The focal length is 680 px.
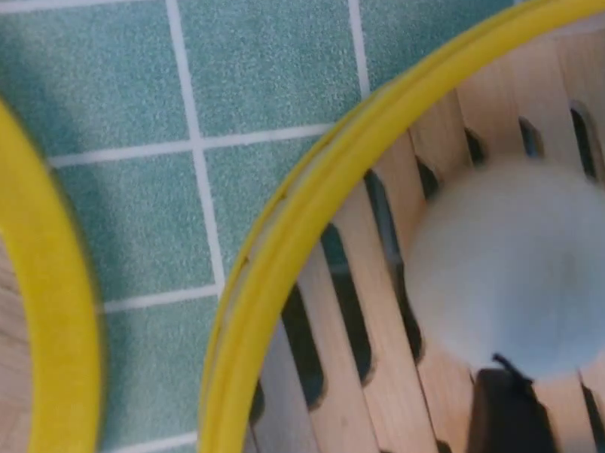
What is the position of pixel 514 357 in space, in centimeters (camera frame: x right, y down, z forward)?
(4.9, 3.0, 15.4)

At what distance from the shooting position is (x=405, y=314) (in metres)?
0.174

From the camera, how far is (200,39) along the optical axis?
193mm

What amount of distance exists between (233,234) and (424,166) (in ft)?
0.191

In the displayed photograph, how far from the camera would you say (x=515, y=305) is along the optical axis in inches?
6.05

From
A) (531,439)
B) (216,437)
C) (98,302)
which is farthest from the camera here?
(98,302)

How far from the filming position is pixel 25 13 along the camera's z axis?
184 mm

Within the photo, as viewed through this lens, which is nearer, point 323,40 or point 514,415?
point 514,415

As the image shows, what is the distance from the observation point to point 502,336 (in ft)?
0.507

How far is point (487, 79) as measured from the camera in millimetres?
169

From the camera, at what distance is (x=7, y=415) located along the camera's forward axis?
170mm

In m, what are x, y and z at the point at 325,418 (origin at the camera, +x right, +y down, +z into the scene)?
(0.006, 0.048, 0.170)

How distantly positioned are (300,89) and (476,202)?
0.208 ft

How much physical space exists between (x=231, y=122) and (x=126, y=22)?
3.8 centimetres

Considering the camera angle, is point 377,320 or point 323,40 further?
point 323,40

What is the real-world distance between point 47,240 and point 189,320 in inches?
1.76

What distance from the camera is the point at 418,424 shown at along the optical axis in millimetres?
176
